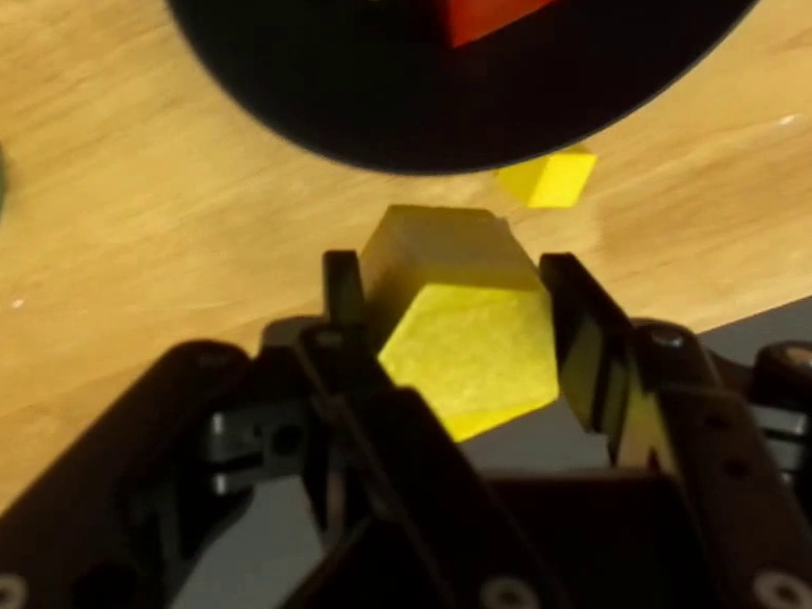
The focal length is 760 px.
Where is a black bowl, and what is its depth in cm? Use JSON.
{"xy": [336, 64], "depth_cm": 24.5}
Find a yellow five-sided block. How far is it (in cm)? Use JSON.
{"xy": [457, 298], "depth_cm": 14.0}
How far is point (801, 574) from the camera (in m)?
0.070
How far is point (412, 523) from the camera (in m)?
0.076
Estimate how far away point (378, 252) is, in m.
0.162
